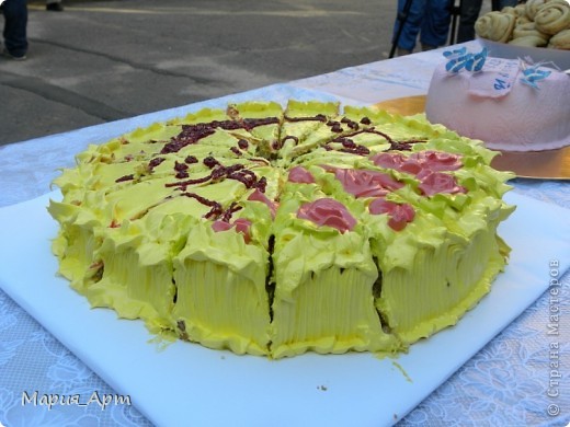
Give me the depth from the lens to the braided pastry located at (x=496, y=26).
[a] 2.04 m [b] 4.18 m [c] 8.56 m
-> [a]
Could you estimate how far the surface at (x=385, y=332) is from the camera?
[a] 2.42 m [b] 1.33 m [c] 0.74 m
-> [b]
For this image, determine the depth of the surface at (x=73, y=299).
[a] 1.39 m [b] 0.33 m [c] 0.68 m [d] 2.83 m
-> [a]
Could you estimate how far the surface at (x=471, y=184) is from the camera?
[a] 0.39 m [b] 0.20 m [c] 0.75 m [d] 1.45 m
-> [d]
